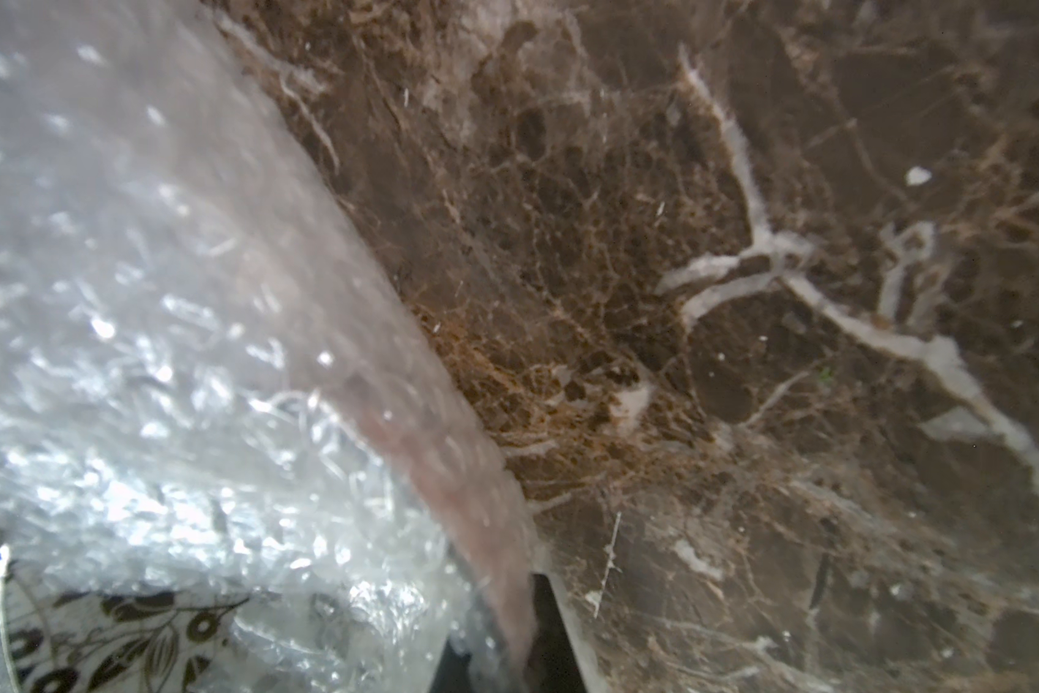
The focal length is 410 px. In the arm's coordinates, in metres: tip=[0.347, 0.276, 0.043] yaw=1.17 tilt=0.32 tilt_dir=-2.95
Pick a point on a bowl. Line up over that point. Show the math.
Bowl: at (112, 655)
Where the gripper would land: (528, 524)
Gap right in the picture: about -0.109 m
Gap up in the picture: about -0.025 m
Picture right, in the arm's axes = (cos(yaw), sin(yaw)) = (cos(1.17), sin(1.17)) = (0.390, 0.921)
Picture up, in the arm's axes = (-sin(yaw), cos(yaw)) = (-0.921, 0.390)
Move = gap right * picture right + gap up * picture up = -0.109 * (0.390, 0.921) + (-0.025) * (-0.921, 0.390) = (-0.019, -0.110) m
Goal = tip + move = (0.347, 0.276) + (-0.019, -0.110) = (0.328, 0.166) m
Distance to move = sqrt((-0.019)^2 + (-0.110)^2) = 0.112 m
Lined up before moving (within 0.02 m)? 0.112 >= 0.02, so no
